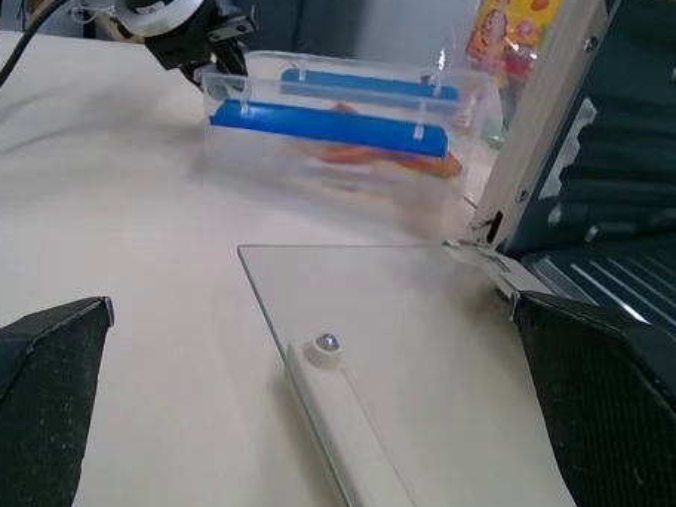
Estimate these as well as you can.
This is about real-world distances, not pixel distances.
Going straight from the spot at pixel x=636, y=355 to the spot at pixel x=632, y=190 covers 313 mm.
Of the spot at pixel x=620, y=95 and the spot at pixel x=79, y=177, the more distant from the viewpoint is the spot at pixel x=79, y=177.
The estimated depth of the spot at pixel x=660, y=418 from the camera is 67 mm.
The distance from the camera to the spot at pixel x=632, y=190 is 352 mm.
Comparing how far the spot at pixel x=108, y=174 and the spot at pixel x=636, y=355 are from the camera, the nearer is the spot at pixel x=636, y=355.
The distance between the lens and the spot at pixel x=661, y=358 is 72 mm.
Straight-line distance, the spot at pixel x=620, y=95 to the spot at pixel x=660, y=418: 282 mm.
